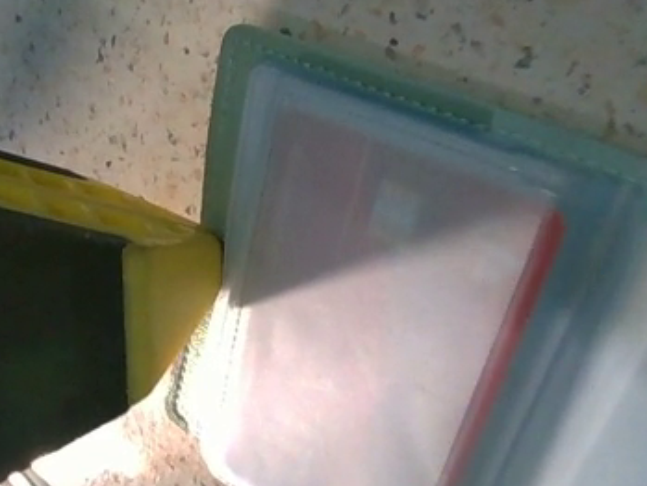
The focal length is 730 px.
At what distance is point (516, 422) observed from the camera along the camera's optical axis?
124 millimetres

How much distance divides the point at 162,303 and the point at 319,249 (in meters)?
0.032

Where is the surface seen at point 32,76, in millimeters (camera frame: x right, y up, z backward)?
(-83, 48, -200)

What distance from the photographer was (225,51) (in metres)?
0.157

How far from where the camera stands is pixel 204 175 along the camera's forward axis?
0.544 ft

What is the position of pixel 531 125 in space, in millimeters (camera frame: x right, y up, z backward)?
(33, 19, -124)

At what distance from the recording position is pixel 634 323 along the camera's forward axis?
0.115 meters

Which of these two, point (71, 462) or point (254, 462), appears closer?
point (254, 462)

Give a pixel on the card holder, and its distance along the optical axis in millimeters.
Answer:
(362,75), 141 millimeters

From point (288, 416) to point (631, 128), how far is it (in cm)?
8.5

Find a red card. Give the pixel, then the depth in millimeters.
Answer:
[501,349], 123 millimeters

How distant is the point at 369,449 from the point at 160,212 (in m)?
0.068

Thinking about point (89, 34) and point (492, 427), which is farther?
point (89, 34)

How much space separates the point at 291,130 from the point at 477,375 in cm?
5.5

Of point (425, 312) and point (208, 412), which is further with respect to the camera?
point (208, 412)

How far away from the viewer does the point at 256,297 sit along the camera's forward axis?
152 mm

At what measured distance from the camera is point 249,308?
154mm

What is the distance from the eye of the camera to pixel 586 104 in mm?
119

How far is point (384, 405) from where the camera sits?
0.138m
